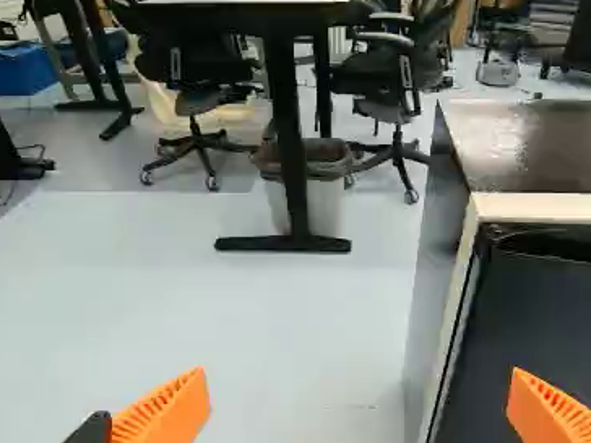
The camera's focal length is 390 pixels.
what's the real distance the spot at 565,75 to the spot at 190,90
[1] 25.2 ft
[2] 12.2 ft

[2]

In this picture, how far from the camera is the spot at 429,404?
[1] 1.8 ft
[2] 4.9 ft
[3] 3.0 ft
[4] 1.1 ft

[1]

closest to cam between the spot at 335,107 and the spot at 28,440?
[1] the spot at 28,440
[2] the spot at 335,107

[1]

